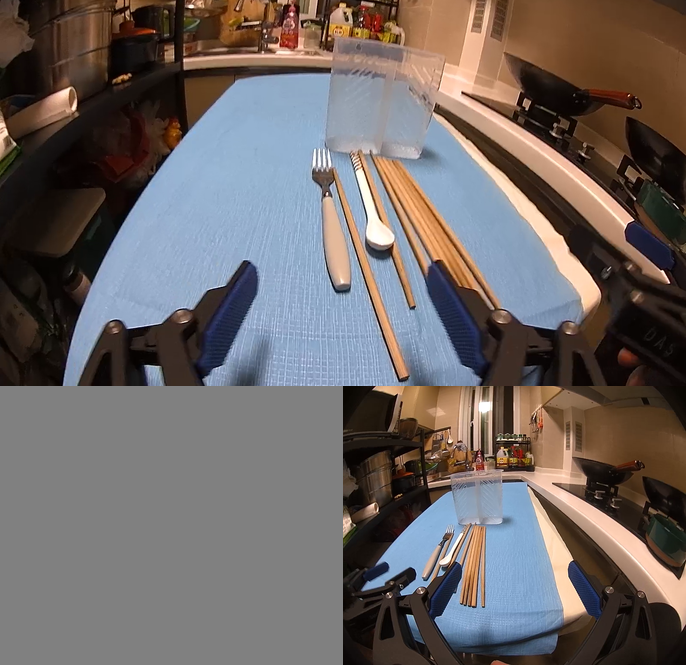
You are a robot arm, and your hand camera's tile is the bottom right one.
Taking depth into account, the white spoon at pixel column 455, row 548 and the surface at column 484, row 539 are 7.4cm apart.
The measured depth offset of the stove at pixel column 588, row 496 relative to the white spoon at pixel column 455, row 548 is 19.7cm.
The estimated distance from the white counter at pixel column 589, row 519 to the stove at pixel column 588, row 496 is 24.2cm.
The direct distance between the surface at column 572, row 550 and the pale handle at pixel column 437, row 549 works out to 30.5cm.
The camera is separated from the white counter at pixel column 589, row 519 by 28.5cm.
